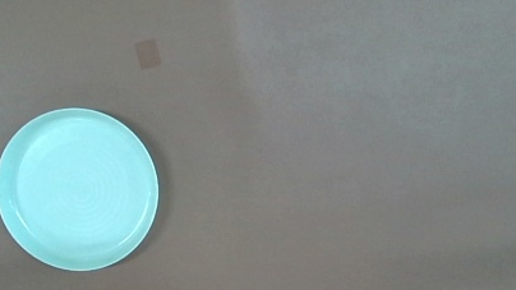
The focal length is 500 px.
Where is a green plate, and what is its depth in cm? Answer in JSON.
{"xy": [77, 188], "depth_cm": 57.3}
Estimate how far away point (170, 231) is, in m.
0.581
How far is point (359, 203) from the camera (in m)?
0.575
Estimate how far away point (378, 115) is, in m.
0.560
